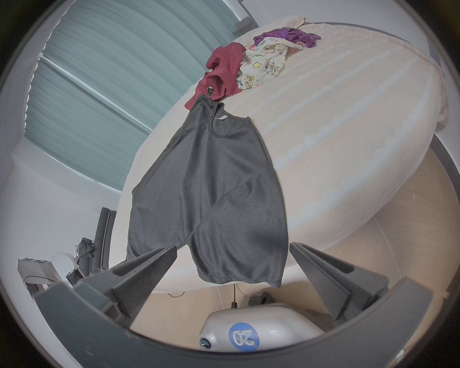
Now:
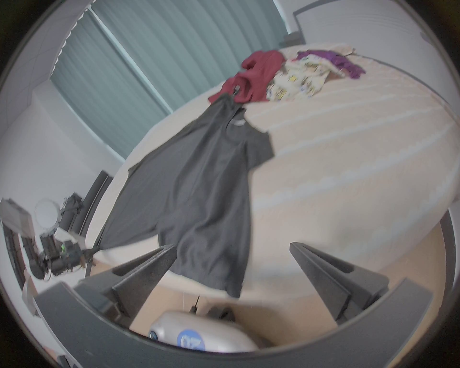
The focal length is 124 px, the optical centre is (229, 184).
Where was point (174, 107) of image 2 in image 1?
[152, 125]
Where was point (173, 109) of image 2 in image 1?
[152, 127]
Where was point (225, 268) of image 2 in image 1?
[252, 238]
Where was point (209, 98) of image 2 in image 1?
[185, 105]
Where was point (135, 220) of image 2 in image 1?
[156, 235]
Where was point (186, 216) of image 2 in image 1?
[203, 210]
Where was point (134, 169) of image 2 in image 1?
[136, 191]
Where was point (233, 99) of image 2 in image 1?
[209, 98]
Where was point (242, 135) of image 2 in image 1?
[228, 128]
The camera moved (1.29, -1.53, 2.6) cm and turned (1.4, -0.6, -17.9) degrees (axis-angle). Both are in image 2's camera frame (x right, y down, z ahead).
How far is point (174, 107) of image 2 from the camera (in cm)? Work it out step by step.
Match in image 1: (152, 125)
Lens distortion: too large to triangulate
Estimated depth ≈ 147.9 cm
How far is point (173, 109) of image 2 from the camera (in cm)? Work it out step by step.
Match in image 1: (152, 127)
Lens distortion: too large to triangulate
Estimated depth ≈ 149.2 cm
